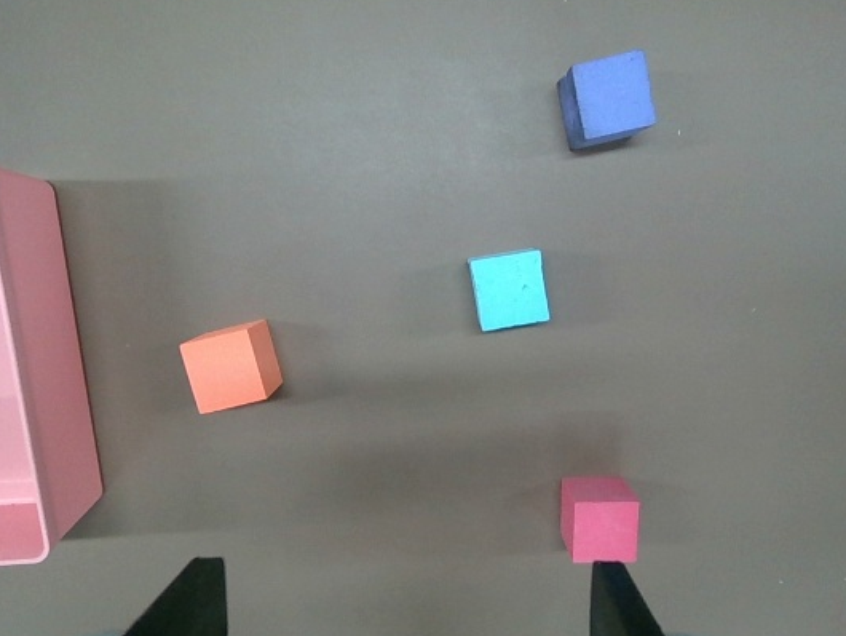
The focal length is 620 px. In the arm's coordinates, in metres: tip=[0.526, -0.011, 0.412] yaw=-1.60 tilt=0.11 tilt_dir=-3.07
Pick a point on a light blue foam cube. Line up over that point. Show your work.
Light blue foam cube: pixel (511, 294)
Where the gripper would land: (434, 319)
Offset right in the image ≈ 0.066 m
Offset up in the image ≈ 0.030 m
Image right, in the arm's axes = (cos(yaw), sin(yaw)) = (cos(-1.60), sin(-1.60)) = (-0.029, -1.000)
Image up, in the arm's axes = (-sin(yaw), cos(yaw)) = (1.000, -0.029)
Move = offset right · image right + offset up · image up = 0.066 · (-0.029, -1.000) + 0.030 · (1.000, -0.029) = (0.028, -0.067) m
Target = tip + move = (0.526, -0.011) + (0.028, -0.067) = (0.554, -0.078) m
Length of the move = √(0.028² + (-0.067)²) = 0.073 m
Lined up before the move (within 0.02 m)? 0.073 ≥ 0.02, so no
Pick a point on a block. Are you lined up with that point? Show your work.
Block: pixel (607, 103)
Where the gripper would land: (434, 319)
Offset right in the image ≈ 0.143 m
Offset up in the image ≈ 0.181 m
Image right, in the arm's axes = (cos(yaw), sin(yaw)) = (cos(-1.60), sin(-1.60)) = (-0.029, -1.000)
Image up, in the arm's axes = (-sin(yaw), cos(yaw)) = (1.000, -0.029)
Move = offset right · image right + offset up · image up = 0.143 · (-0.029, -1.000) + 0.181 · (1.000, -0.029) = (0.177, -0.148) m
Target = tip + move = (0.526, -0.011) + (0.177, -0.148) = (0.703, -0.159) m
Length of the move = √(0.177² + (-0.148)²) = 0.231 m
Lined up (within 0.02 m)? 0.231 ≥ 0.02, so no
